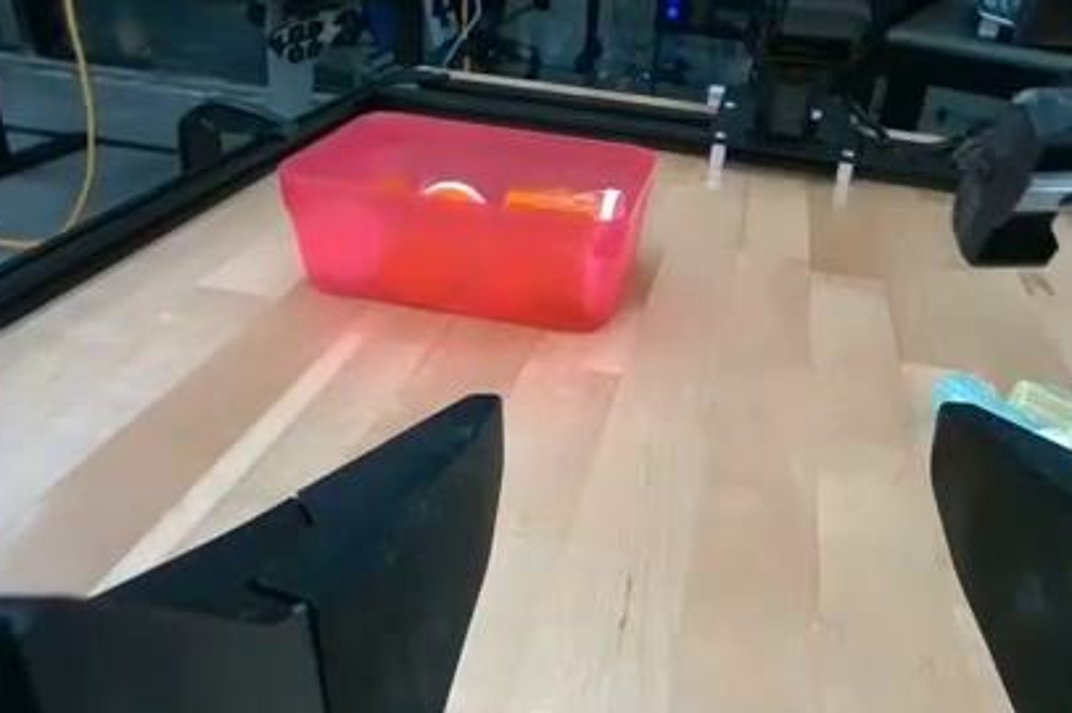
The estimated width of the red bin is 18.0 centimeters.
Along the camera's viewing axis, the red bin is 42.3 centimeters out.
